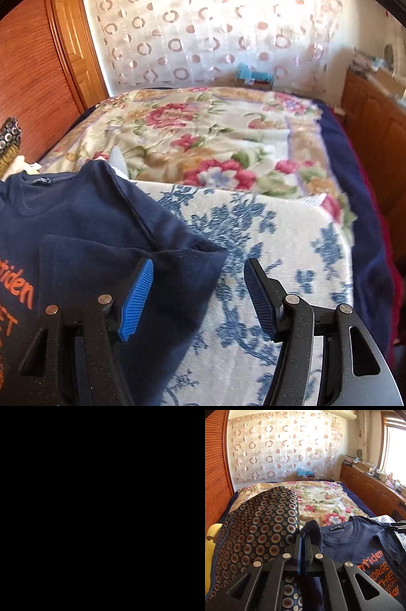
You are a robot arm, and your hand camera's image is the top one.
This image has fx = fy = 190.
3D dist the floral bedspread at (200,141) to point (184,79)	53.9 inches
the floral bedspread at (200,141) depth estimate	26.7 inches
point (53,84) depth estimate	27.9 inches
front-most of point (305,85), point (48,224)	point (48,224)
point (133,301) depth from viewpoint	3.0 inches
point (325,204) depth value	19.9 inches
